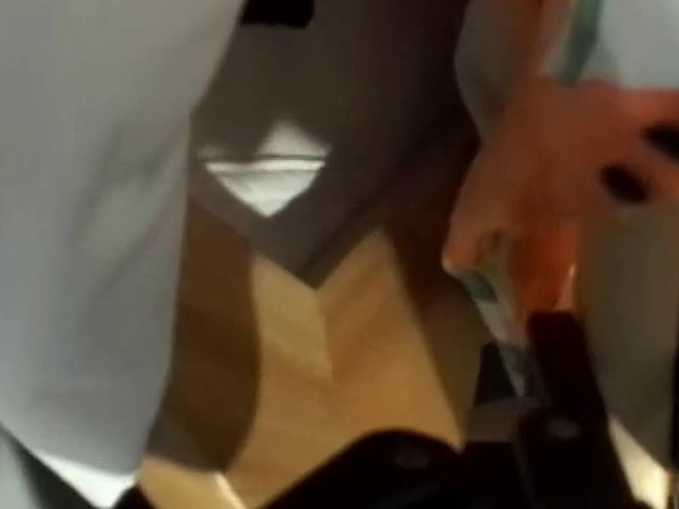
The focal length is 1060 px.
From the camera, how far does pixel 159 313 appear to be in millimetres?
133

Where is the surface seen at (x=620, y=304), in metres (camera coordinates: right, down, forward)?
(0.039, 0.007, 0.143)

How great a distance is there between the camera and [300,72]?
0.599 feet

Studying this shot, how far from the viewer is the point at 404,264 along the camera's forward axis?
0.188 metres

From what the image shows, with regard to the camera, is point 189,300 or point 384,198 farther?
point 384,198

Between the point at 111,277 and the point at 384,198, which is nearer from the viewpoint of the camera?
the point at 111,277

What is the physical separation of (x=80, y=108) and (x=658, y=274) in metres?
0.077

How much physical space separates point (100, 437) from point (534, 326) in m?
0.064

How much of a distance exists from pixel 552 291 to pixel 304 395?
0.042 metres

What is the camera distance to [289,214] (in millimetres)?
181

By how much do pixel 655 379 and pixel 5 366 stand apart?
0.283ft

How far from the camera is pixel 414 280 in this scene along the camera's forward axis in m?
0.189

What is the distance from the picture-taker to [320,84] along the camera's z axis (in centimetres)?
18.5

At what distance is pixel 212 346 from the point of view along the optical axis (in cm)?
15.5

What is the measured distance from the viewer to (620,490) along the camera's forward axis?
0.104 metres

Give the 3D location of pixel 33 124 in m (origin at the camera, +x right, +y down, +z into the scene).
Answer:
(-0.032, -0.014, 0.115)

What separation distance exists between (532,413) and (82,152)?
6.1cm

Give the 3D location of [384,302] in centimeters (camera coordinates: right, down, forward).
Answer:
(0.8, 0.8, 18.4)

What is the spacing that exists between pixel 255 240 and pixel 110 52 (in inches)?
2.55

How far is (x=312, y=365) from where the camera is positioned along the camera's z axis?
0.170 m
